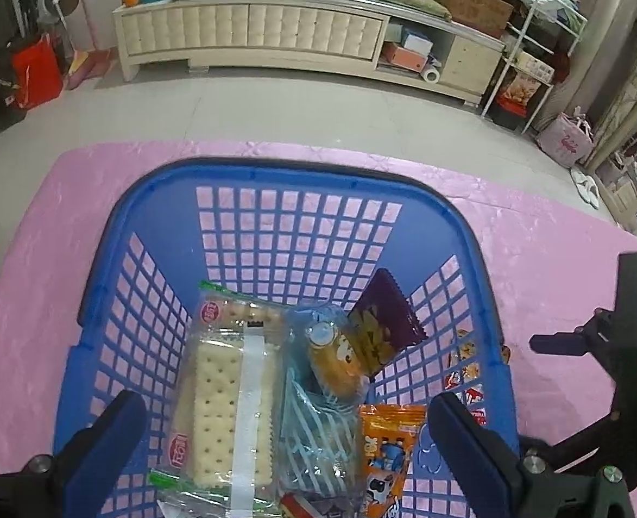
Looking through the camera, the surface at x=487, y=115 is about 1.479 meters away.
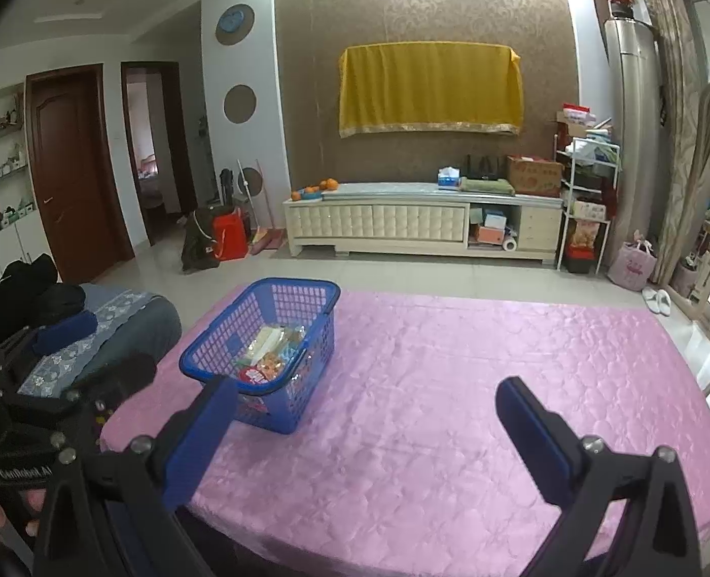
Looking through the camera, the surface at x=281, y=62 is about 1.724 meters away.
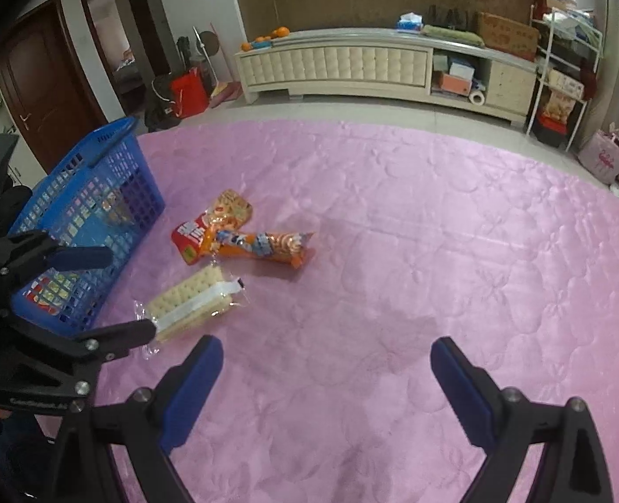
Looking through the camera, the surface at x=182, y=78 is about 1.430 meters away.
